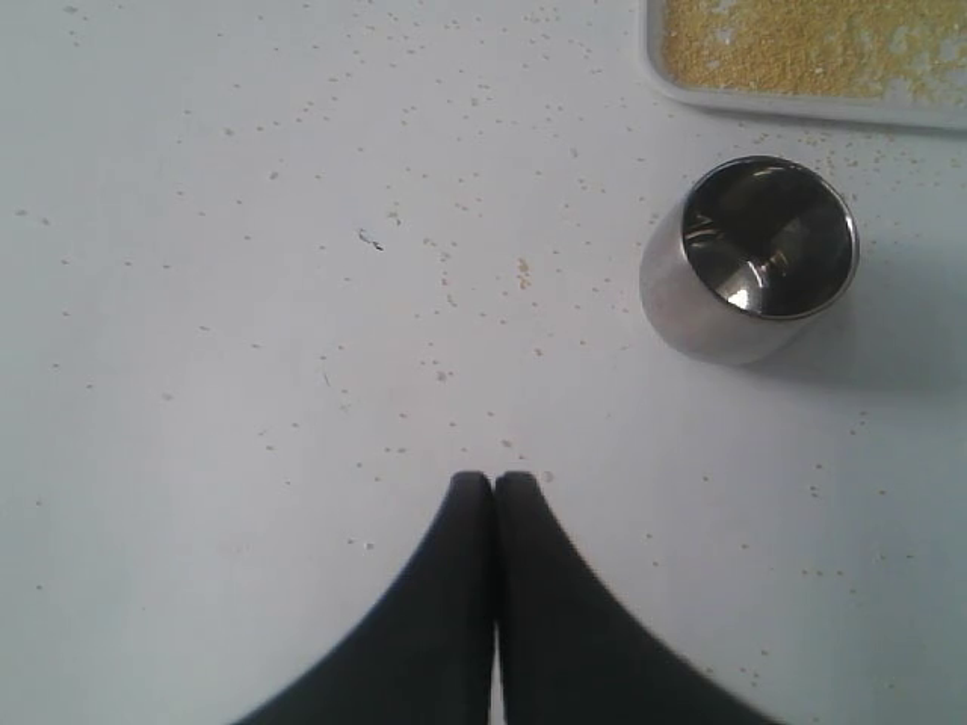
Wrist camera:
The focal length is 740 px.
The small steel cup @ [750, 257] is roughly 87 millimetres across.
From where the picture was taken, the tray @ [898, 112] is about 370 millimetres away.
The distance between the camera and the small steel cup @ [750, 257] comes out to 338 millimetres.
